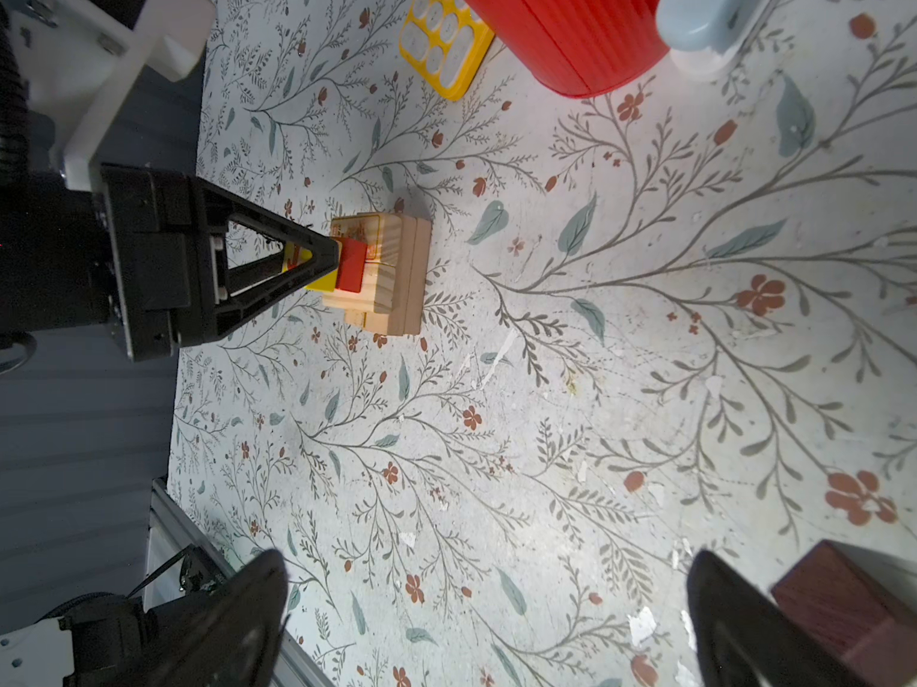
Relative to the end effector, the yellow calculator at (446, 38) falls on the left.
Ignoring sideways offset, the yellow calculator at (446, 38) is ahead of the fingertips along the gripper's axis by 0.259 metres.
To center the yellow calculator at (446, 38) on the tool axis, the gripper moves 0.024 metres to the left and 0.135 metres up.
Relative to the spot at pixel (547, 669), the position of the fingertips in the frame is higher.
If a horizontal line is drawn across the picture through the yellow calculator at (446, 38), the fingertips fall below it.
